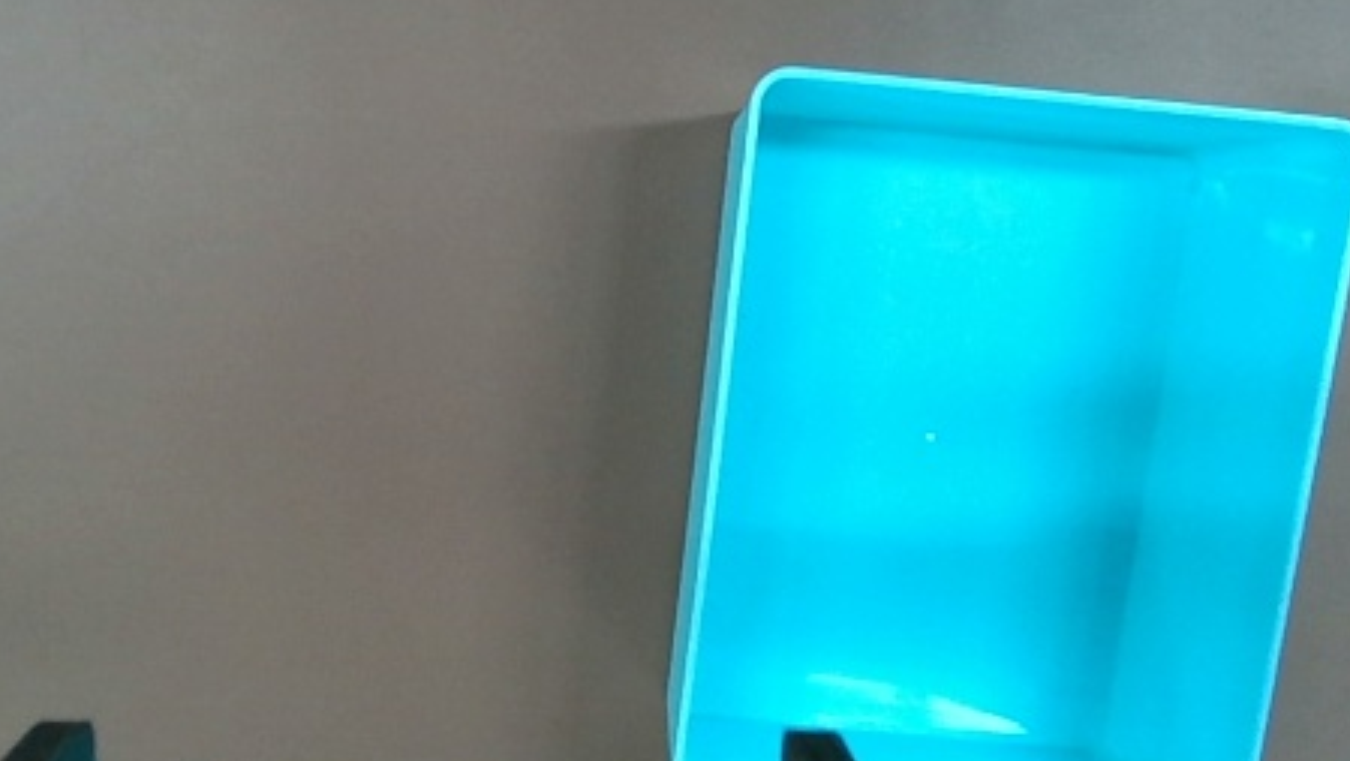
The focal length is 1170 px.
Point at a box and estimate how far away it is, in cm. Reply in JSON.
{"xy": [999, 476], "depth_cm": 56.0}
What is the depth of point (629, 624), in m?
0.57
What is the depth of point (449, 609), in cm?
57.2
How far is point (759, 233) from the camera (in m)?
0.55
